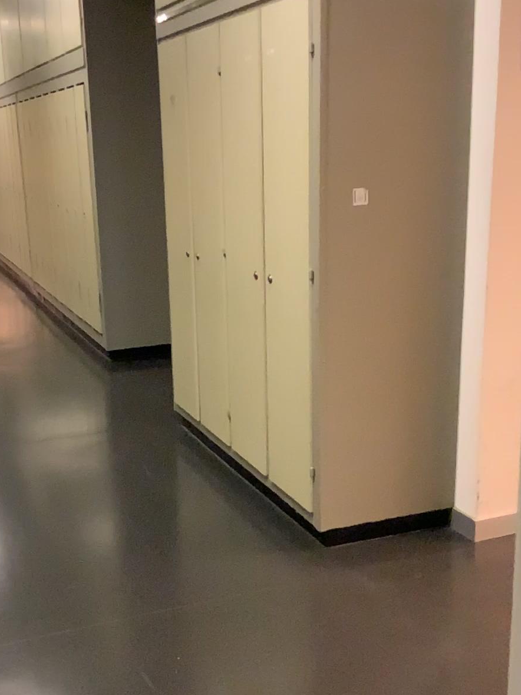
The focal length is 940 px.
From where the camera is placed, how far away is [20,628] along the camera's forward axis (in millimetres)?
2741

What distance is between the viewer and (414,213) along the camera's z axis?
10.4 ft

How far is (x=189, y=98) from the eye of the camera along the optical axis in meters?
4.05

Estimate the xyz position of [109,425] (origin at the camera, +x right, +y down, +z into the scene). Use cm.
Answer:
(-76, 39, 470)

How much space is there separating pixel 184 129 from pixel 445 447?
1826 millimetres

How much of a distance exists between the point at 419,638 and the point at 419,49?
1810 millimetres

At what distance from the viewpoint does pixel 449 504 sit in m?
3.45

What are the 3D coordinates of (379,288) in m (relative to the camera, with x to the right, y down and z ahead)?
(0.39, -0.19, 3.15)

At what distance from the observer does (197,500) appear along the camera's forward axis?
3738 mm

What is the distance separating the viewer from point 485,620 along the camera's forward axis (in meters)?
2.78

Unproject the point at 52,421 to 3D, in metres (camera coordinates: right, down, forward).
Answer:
(-1.07, 0.38, 4.78)

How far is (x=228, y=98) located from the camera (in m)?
3.59

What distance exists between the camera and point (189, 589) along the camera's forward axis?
2.99m

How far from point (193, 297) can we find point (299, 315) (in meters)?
1.13

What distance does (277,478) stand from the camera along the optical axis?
11.6 ft

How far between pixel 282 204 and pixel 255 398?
0.80 meters
